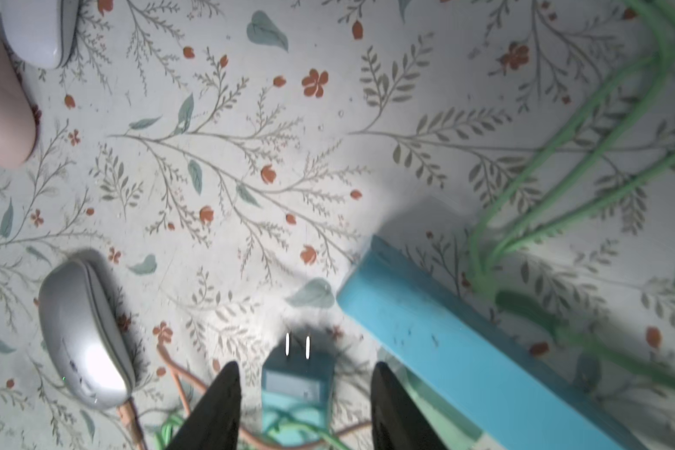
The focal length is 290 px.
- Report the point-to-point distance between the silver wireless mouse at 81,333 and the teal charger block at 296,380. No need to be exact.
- Straight line: 6 in.
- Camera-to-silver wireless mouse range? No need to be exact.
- I'd say 8 in.
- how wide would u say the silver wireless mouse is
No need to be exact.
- Just about 2 in.
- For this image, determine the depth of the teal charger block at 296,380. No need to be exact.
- I'd say 7 in.
